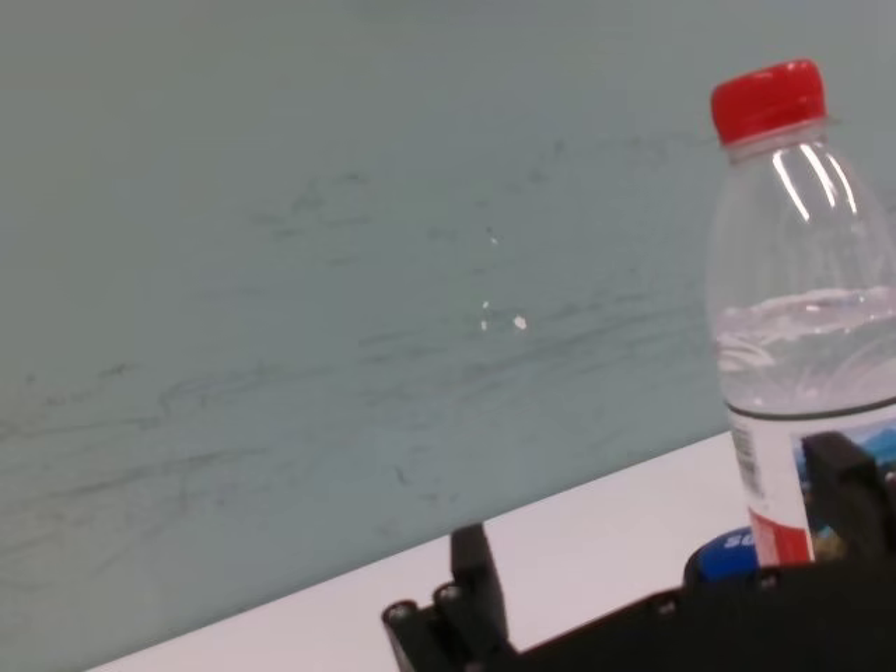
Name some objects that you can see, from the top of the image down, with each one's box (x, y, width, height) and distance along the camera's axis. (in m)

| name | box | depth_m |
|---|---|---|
| clear plastic water bottle | [707, 60, 189, 504] | 0.248 |
| blue round object | [696, 526, 63, 55] | 0.360 |

